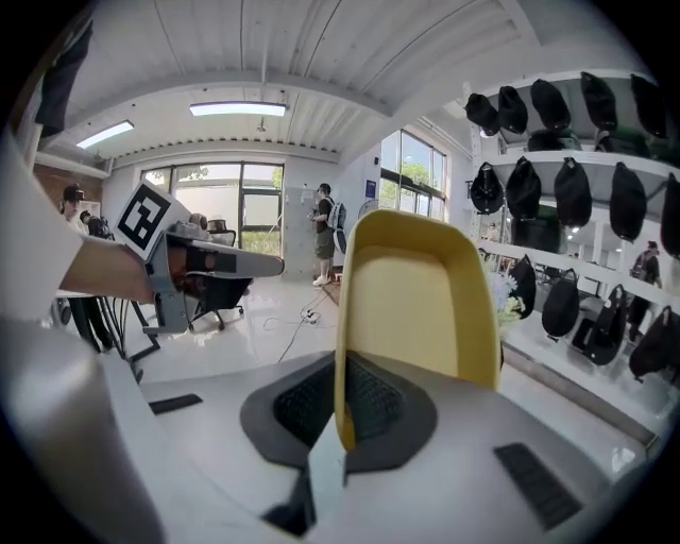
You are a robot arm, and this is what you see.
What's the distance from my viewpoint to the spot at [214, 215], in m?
2.78

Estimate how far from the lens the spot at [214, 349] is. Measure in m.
1.12

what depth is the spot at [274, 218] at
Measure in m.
3.34

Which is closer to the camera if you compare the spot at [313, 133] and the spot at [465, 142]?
spot at [313, 133]

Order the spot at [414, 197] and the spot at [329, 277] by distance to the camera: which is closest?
spot at [329, 277]

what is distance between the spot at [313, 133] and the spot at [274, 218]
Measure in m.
1.93

